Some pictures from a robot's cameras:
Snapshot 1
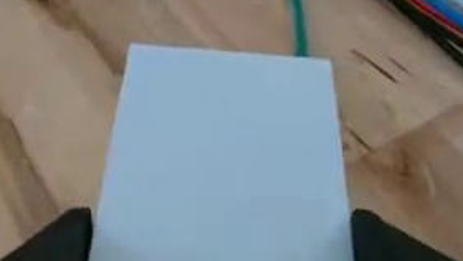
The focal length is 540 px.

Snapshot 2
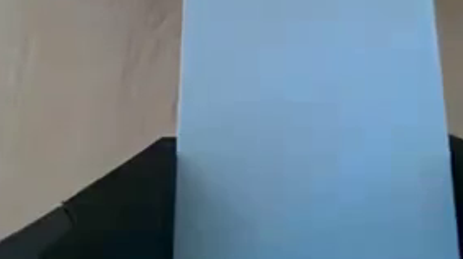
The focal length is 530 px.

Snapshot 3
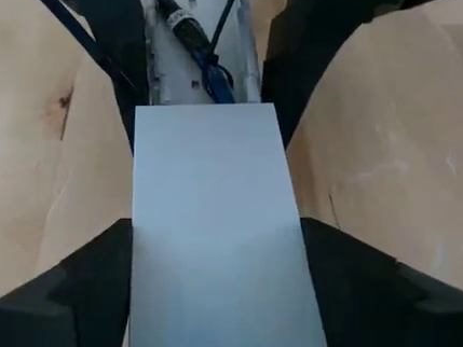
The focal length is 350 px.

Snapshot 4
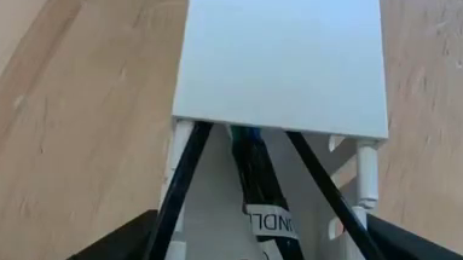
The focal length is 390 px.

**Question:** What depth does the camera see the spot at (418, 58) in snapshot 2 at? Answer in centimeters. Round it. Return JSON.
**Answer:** {"answer_cm": 9}

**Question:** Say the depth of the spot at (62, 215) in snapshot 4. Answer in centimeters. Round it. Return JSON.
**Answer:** {"answer_cm": 13}

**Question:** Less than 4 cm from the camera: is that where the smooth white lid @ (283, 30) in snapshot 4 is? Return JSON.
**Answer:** {"answer": false}

